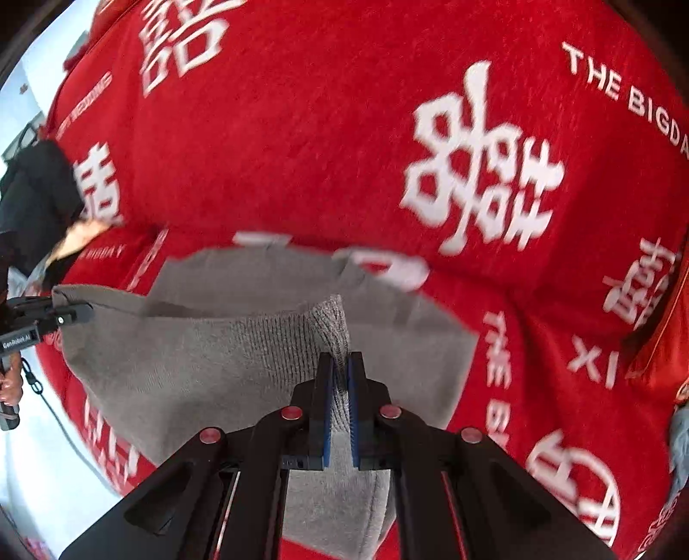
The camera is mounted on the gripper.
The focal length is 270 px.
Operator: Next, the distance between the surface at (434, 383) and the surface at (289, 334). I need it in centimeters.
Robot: ~20.3 centimeters
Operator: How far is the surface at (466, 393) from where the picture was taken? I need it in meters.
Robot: ~0.275 meters
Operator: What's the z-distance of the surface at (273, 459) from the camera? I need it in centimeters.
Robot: ~5.7 centimeters
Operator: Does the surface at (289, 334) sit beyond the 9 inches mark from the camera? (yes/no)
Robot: No
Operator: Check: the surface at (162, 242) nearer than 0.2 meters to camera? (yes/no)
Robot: No
